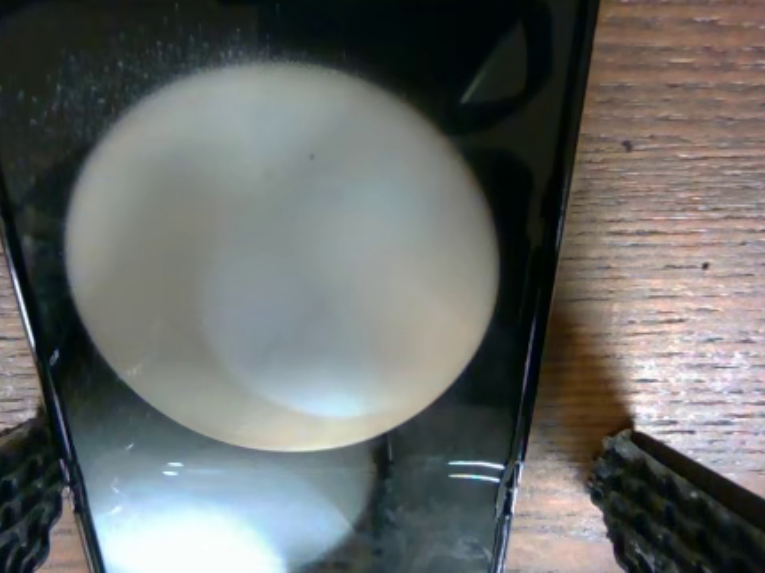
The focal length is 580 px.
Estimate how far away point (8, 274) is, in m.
0.085
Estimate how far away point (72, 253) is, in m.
0.077
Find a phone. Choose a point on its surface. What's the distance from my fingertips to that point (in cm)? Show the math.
Where the fingertips would meet: at (338, 458), depth ~ 9.5 cm
Phone: at (447, 15), depth ~ 6.8 cm
Forward = object depth - fingertip depth = 6.8 - 9.5 = -2.7 cm
Right of the fingertips ~ 1.3 cm
Down from the fingertips ~ -6.2 cm
Distance = sqrt(forward**2 + right**2 + down**2) = sqrt((-2.7)**2 + 1.3**2 + (-6.2)**2) = 6.9 cm
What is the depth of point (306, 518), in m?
0.096
